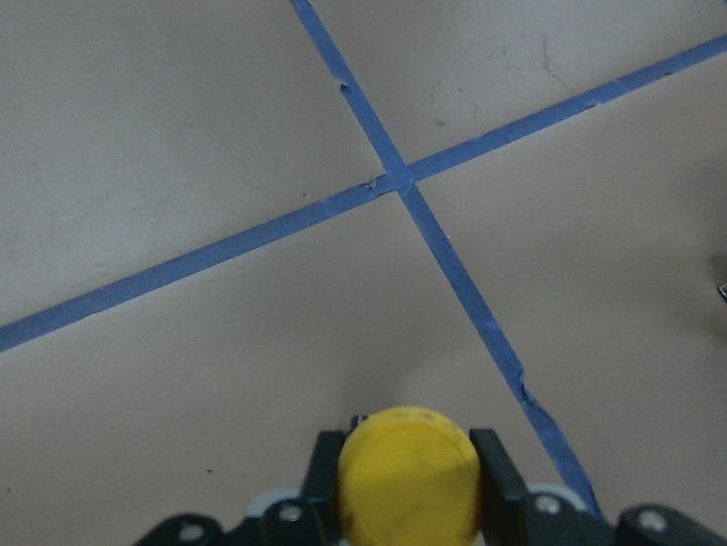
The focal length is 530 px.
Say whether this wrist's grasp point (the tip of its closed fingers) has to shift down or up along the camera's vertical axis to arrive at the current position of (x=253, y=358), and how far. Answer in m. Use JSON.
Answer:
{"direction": "up", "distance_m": 0.022}

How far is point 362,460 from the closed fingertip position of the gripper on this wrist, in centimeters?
3.3

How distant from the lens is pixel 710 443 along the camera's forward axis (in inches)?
8.78

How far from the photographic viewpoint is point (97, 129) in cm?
25.1

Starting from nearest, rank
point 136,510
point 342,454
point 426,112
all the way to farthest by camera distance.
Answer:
1. point 342,454
2. point 136,510
3. point 426,112

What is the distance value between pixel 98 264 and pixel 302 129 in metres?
0.113

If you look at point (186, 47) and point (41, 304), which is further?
point (186, 47)

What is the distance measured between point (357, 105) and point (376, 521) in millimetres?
201

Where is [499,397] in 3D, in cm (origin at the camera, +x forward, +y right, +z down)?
(22.3, 5.6, 5.2)

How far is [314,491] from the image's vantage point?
0.123 m

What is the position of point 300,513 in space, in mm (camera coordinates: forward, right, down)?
(111, -14, 50)

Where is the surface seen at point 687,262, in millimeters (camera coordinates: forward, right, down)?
(251, 153, -5)

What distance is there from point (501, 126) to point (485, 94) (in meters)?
0.020

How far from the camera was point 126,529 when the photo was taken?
19.6cm

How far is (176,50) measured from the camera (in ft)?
0.885

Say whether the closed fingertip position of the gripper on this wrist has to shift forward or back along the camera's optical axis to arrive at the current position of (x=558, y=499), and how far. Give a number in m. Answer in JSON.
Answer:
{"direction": "back", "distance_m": 0.047}

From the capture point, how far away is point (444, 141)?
0.264 m

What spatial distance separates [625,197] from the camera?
0.854ft

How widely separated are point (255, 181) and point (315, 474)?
154 millimetres

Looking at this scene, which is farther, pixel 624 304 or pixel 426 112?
pixel 426 112

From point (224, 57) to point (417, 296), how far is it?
158 mm

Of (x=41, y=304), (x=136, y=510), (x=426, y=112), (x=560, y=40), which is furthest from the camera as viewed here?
(x=560, y=40)

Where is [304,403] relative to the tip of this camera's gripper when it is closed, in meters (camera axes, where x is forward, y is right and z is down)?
(0.056, -0.037, -0.004)

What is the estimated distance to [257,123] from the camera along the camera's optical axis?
0.259 meters

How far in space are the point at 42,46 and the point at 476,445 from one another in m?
0.279

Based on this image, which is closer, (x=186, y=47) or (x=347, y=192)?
(x=347, y=192)

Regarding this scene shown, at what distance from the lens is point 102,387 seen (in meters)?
0.213
